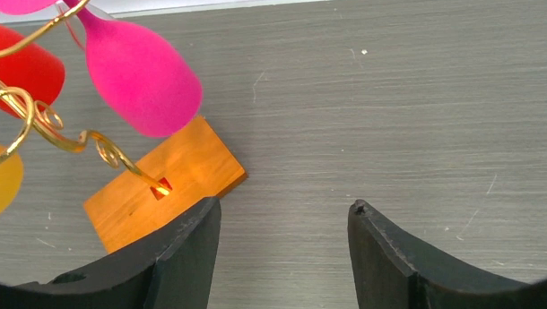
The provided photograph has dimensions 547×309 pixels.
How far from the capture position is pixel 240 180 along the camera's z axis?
0.533 meters

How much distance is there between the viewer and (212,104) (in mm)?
601

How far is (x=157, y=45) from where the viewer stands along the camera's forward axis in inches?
13.07

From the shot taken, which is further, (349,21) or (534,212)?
(349,21)

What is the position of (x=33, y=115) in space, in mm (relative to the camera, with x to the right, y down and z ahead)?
(-132, -21, 217)

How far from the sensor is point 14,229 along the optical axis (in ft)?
1.934

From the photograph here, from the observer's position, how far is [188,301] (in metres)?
0.105

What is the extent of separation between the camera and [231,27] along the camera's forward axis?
65.1 centimetres

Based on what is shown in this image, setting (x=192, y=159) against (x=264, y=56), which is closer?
(x=192, y=159)

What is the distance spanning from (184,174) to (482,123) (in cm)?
40.9

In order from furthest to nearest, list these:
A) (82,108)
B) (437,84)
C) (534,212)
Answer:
(82,108), (437,84), (534,212)

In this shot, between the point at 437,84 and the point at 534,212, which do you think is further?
the point at 437,84

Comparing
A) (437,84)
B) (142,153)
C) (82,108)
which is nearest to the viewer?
(437,84)

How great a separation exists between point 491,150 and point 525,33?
0.194 meters

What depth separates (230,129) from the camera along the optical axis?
577 mm

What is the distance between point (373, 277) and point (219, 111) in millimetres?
511

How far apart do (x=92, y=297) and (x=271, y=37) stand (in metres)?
0.609

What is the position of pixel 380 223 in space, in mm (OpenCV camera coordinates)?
(31, 20, 111)

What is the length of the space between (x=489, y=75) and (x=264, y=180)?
1.126 ft

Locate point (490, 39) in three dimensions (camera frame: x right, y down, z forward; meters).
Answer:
(0.312, -0.166, 0.545)

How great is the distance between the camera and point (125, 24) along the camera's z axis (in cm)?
31.4

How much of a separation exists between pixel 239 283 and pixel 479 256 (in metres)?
0.291

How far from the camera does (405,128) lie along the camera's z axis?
521mm
